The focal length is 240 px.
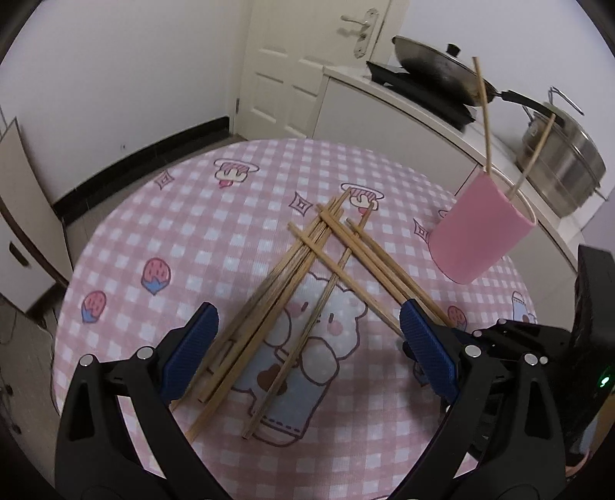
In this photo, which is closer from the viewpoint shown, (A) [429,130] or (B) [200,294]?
(B) [200,294]

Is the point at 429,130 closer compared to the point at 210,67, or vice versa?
the point at 429,130

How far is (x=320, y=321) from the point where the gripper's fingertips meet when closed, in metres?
0.048

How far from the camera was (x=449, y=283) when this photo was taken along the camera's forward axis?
0.219 m

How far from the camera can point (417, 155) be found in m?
0.441

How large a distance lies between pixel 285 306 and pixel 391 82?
0.514 metres

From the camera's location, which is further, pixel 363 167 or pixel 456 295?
pixel 363 167

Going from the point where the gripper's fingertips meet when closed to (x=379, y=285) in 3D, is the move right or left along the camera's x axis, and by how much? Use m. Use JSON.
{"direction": "right", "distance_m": 0.062}

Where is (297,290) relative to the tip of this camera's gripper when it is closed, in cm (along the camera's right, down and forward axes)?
(-0.9, 0.6, 5.0)

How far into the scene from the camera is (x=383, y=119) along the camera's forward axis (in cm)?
44.5

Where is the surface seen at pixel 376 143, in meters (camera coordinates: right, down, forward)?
(0.150, -0.208, 0.487)

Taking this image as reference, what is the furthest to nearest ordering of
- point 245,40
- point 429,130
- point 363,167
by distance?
1. point 245,40
2. point 429,130
3. point 363,167

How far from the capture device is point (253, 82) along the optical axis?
3.957 ft

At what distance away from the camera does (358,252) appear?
0.680ft

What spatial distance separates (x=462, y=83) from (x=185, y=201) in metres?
0.595

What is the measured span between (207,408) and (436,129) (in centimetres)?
52.2

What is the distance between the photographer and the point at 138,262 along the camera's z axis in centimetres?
15.8

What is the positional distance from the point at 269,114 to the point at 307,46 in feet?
1.646

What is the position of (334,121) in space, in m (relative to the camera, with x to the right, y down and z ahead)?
(0.061, -0.276, 0.521)

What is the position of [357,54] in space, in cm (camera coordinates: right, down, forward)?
(20.1, -77.0, 76.9)

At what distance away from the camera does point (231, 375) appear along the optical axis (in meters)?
0.125

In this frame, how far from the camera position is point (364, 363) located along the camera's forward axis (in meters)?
0.154

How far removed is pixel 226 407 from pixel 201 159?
254mm

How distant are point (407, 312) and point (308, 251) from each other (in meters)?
0.111

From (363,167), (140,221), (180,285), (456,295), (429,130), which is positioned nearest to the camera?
(180,285)

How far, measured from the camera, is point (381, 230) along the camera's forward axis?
24.2cm

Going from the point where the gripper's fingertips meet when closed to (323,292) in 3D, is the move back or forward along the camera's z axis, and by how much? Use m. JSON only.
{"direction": "forward", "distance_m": 0.053}
